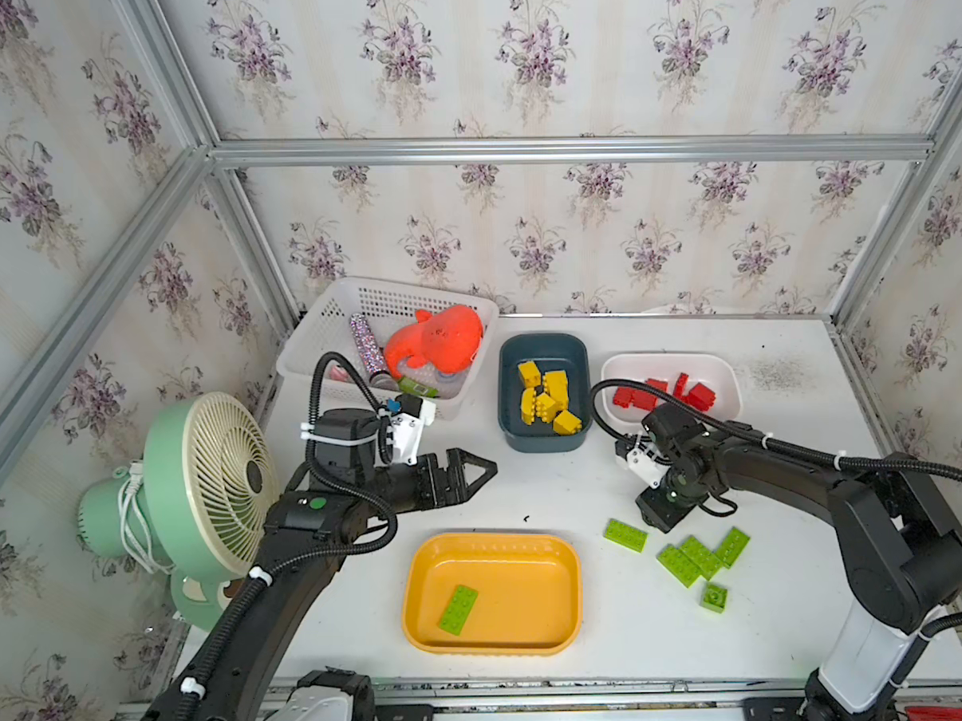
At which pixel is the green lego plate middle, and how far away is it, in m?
(707, 561), 0.886 m
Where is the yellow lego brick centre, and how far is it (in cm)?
(554, 383), 109.3 cm
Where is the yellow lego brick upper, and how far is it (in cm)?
(565, 423), 103.4 cm
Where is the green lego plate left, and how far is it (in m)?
(455, 614), 0.833 m
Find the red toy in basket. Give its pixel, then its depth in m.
(447, 340), 1.071 m
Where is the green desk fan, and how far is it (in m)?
(191, 510), 0.627 m
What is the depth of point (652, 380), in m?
1.12
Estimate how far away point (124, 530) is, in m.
0.68
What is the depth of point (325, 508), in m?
0.57
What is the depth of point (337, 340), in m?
1.15
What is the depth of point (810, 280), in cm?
123.8
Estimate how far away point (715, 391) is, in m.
1.10
